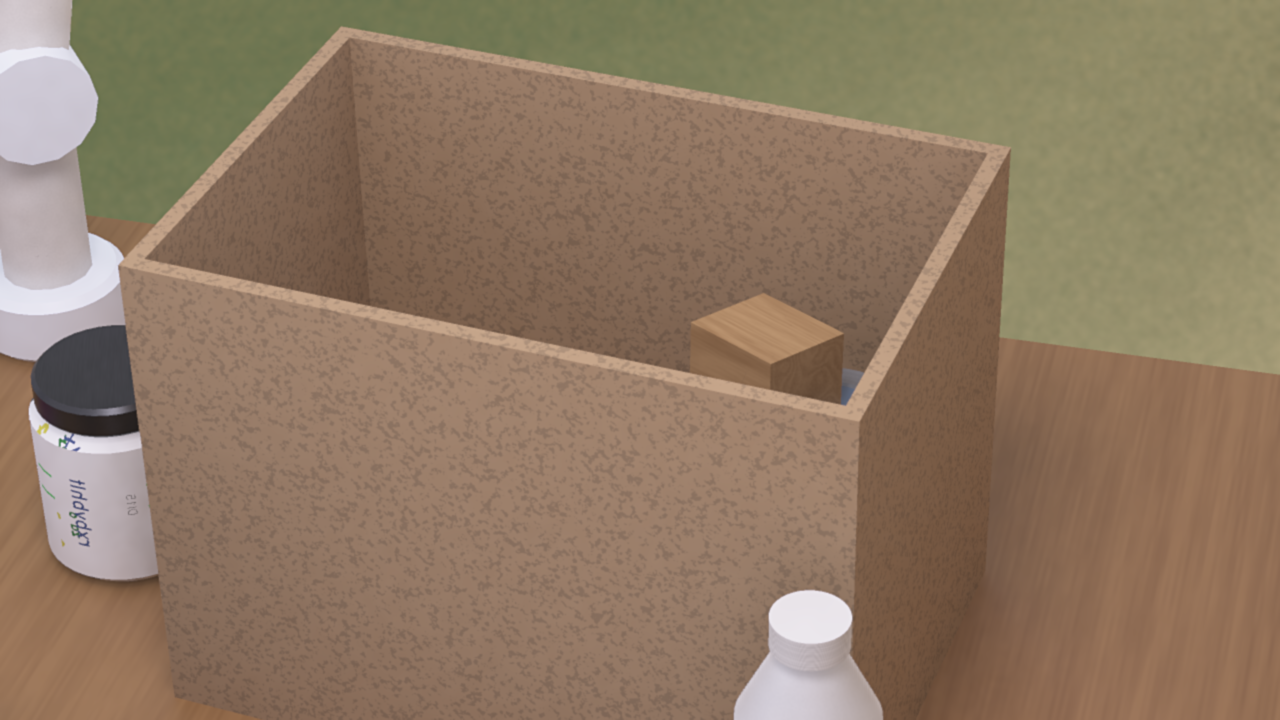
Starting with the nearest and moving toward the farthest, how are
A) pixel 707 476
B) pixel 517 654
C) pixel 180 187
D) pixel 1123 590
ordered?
1. pixel 707 476
2. pixel 517 654
3. pixel 1123 590
4. pixel 180 187

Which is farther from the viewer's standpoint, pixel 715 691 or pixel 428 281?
pixel 428 281

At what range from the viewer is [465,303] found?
1.43m

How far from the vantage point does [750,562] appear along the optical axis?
1.19 metres

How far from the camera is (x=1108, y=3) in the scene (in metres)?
3.23

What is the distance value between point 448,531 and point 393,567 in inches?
1.40

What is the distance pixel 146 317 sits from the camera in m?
1.23

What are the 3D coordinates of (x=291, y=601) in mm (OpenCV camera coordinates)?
(-142, 98, 1290)

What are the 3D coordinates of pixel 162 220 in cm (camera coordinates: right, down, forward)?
(-18.8, -5.5, 124.8)

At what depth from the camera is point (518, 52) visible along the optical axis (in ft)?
10.39

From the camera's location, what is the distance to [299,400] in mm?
1226

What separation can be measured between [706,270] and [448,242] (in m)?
0.12

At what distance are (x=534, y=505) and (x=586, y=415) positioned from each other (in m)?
0.05

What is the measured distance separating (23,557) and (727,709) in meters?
0.37

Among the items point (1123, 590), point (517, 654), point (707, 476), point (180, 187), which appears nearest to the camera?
point (707, 476)

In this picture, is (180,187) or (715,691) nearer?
(715,691)

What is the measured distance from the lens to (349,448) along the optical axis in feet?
4.04

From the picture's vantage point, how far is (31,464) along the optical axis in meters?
1.49

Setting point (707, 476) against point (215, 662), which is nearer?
point (707, 476)

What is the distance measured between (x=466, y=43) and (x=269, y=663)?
1.92 meters

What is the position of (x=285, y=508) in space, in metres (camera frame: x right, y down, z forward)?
(-0.141, 0.059, 1.262)

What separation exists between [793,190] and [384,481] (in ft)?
0.73

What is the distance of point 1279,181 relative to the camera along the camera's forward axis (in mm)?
2946
